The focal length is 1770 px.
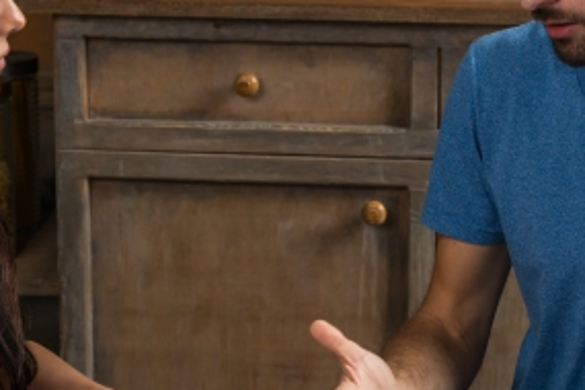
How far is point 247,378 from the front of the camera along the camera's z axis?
3.06 metres

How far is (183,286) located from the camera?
3023 mm

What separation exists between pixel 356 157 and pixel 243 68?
9.3 inches

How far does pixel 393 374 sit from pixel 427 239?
3.83 ft

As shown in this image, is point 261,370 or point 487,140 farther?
point 261,370

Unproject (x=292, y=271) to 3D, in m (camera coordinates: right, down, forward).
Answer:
(0.00, 0.13, 2.99)

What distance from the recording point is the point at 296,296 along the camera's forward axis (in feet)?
9.86

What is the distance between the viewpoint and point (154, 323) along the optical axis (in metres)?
3.05

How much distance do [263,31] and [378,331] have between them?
543 millimetres

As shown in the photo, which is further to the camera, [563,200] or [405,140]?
[405,140]

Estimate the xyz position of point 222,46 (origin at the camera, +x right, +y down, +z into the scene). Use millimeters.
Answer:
(-114, -244, 2899)

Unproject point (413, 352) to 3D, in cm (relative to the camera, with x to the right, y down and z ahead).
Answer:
(13, 16, 183)

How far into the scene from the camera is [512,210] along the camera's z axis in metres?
1.88

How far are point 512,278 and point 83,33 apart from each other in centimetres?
82

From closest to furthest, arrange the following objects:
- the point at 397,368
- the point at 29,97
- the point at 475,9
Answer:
the point at 397,368
the point at 475,9
the point at 29,97

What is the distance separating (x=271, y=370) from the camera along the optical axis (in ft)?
10.00

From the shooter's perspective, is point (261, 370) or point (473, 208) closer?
point (473, 208)

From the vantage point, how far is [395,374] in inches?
70.0

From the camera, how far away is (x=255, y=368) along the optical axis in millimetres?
3050

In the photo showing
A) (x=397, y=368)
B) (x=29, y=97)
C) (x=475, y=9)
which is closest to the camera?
(x=397, y=368)

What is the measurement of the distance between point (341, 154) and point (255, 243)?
0.22 meters

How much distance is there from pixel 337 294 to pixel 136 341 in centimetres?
36

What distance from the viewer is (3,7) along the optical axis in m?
1.74
